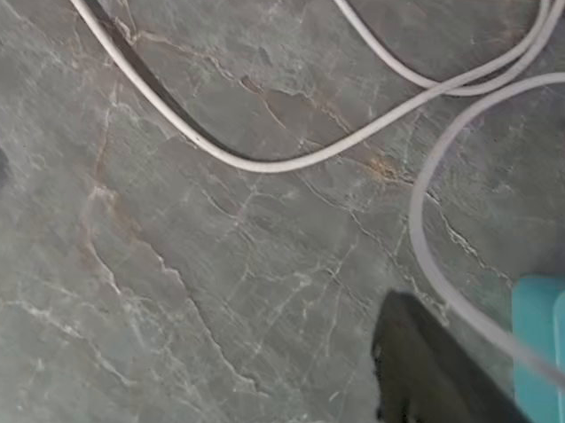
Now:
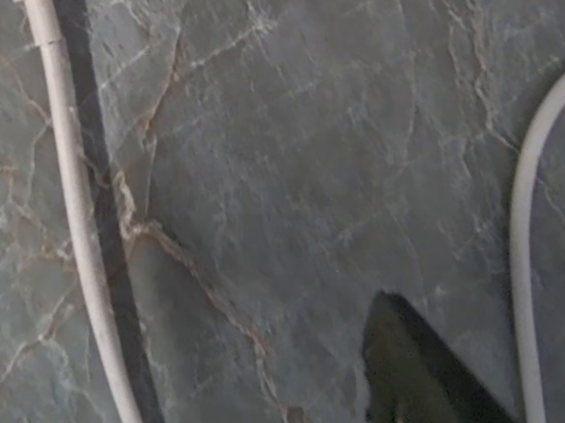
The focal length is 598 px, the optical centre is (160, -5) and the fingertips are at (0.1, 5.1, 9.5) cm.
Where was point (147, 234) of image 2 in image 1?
[141, 37]
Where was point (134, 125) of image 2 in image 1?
out of view
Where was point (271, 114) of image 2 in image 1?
out of view
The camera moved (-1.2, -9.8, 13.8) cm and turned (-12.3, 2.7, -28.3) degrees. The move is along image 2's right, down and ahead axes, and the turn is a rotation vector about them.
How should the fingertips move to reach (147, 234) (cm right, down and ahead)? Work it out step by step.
Same point in image 1: (141, 37)
Lens distortion: small
With the camera's turn undone = (141, 37) rotated by (12.3, -2.7, 28.3) degrees = (127, -108)
Shift in y = -108 - 234 = -342 px
Pixels from centre = -108 - (-5) = -103 px
Depth = (focal length * move down - pixels from centre * move ahead) / shift = (598 * (-9.8) - (-103) * 13.8) / (-342) = (-5860.4 - (-1421.4)) / (-342) = -4439 / (-342) = 13.0 cm
Right of the camera ~ -0.3 cm
Down from the camera ~ 4.8 cm
Offset = (right, down, depth) - fingertips = (-0.3, 4.8, 13.0) - (0.1, 5.1, 9.5) = (-0.4, -0.3, 3.5) cm
If I closed now, would that point be between the fingertips? no
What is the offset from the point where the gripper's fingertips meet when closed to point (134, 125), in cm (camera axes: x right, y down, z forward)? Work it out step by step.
Same point in image 1: out of view, so can't triangulate
Depth by eye ~ 13.4 cm
Right of the camera ~ -0.6 cm
Down from the camera ~ 2.7 cm
Offset = (right, down, depth) - fingertips = (-0.6, 2.7, 13.4) - (0.1, 5.1, 9.5) = (-0.7, -2.4, 3.9) cm
If I closed now, would that point be between the fingertips? no
